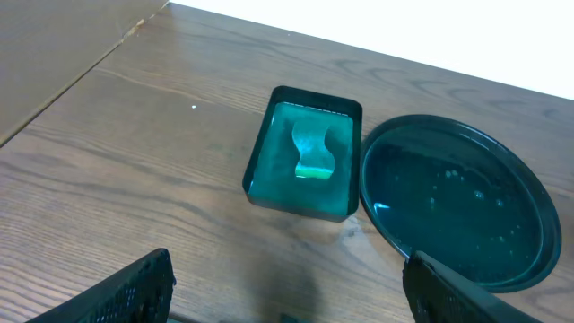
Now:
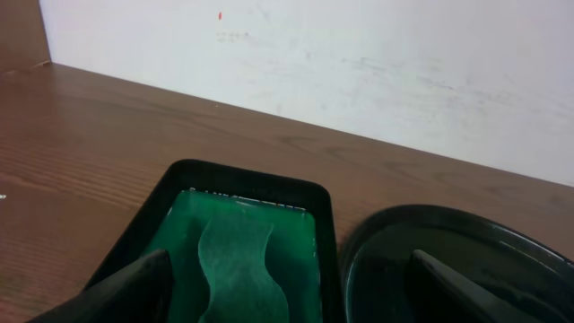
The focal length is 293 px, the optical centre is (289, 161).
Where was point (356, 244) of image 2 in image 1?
[374, 136]
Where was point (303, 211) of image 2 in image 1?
[346, 116]
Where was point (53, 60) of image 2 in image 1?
[170, 1]
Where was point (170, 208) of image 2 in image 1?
[274, 113]
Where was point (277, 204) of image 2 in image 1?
[331, 111]
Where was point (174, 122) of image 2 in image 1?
[262, 52]
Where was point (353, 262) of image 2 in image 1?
[371, 145]
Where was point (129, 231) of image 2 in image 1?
[262, 125]
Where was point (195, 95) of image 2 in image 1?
[272, 25]
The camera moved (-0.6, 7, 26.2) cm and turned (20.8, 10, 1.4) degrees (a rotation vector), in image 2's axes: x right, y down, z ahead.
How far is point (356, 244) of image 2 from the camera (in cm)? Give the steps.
Same point in image 1: (374, 136)
Lens distortion: small
Corrected for the turn = (374, 136) rotated by (-20.8, -10, -1.4) degrees = (323, 242)
Shift in x = 323 − 356 = -33 px
Pixels from centre = 323 − 289 = 34 px
Depth = (focal length × move right − pixels from centre × move ahead) ÷ shift = (293 × (-0.6) − 34 × 26.2) ÷ (-33) = (-175.8 − 890.8) ÷ (-33) = -1066.6 ÷ (-33) = 32.3 cm
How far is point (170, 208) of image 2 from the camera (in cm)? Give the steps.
Same point in image 1: (274, 113)
Lens distortion: small
Corrected for the turn = (274, 113) rotated by (-20.8, -10, -1.4) degrees = (221, 222)
Shift in x = 221 − 170 = 51 px
Pixels from centre = 221 − 289 = -68 px
Depth = (focal length × move right − pixels from centre × move ahead) ÷ shift = (293 × (-0.6) − (-68) × 26.2) ÷ 51 = (-175.8 − (-1781.6)) ÷ 51 = 1605.8 ÷ 51 = 31.5 cm
